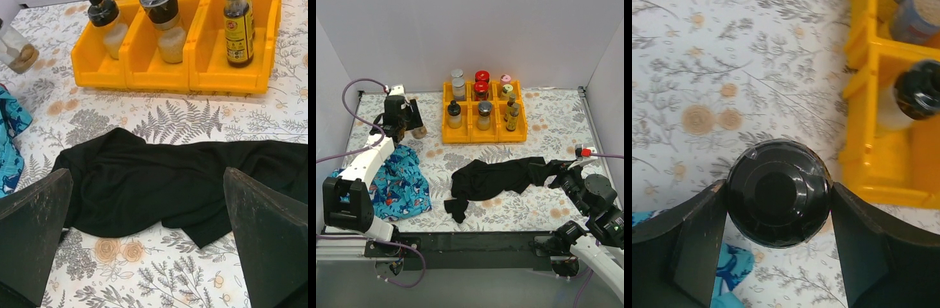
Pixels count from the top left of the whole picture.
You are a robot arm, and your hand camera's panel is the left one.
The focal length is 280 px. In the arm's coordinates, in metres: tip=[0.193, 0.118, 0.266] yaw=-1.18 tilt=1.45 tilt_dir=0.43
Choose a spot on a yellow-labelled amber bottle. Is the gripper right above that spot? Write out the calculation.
Yellow-labelled amber bottle: pixel (237, 8)
Where the gripper would land: (219, 257)
Gap right in the image ≈ 0.082 m
Gap up in the image ≈ 0.305 m
Image right, in the arm's axes = (cos(yaw), sin(yaw)) = (cos(-1.18), sin(-1.18)) = (0.381, -0.925)
Image up, in the arm's axes = (-sin(yaw), cos(yaw)) = (0.925, 0.381)
Move = gap right × image right + gap up × image up = 0.082 × (0.381, -0.925) + 0.305 × (0.925, 0.381) = (0.313, 0.040) m
New position = tip + move = (0.193, 0.118) + (0.313, 0.040) = (0.506, 0.158) m
Distance to move = √(0.313² + 0.040²) = 0.316 m
Lined up (within 0.02 m)? 0.316 ≥ 0.02, so no
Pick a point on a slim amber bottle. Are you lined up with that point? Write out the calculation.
Slim amber bottle: pixel (237, 25)
Where the gripper would land: (219, 257)
Gap right in the image ≈ 0.079 m
Gap up in the image ≈ 0.300 m
Image right, in the arm's axes = (cos(yaw), sin(yaw)) = (cos(-1.18), sin(-1.18)) = (0.381, -0.925)
Image up, in the arm's axes = (-sin(yaw), cos(yaw)) = (0.925, 0.381)
Move = gap right × image right + gap up × image up = 0.079 × (0.381, -0.925) + 0.300 × (0.925, 0.381) = (0.308, 0.041) m
New position = tip + move = (0.193, 0.118) + (0.308, 0.041) = (0.501, 0.159) m
Distance to move = √(0.308² + 0.041²) = 0.311 m
Lined up (within 0.02 m)? 0.311 ≥ 0.02, so no
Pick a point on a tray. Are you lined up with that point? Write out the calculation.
Tray: pixel (220, 77)
Where the gripper would land: (219, 257)
Gap right in the image ≈ 0.041 m
Gap up in the image ≈ 0.251 m
Image right, in the arm's axes = (cos(yaw), sin(yaw)) = (cos(-1.18), sin(-1.18)) = (0.381, -0.925)
Image up, in the arm's axes = (-sin(yaw), cos(yaw)) = (0.925, 0.381)
Move = gap right × image right + gap up × image up = 0.041 × (0.381, -0.925) + 0.251 × (0.925, 0.381) = (0.248, 0.058) m
New position = tip + move = (0.193, 0.118) + (0.248, 0.058) = (0.441, 0.176) m
Distance to move = √(0.248² + 0.058²) = 0.255 m
Lined up (within 0.02 m)? 0.255 ≥ 0.02, so no
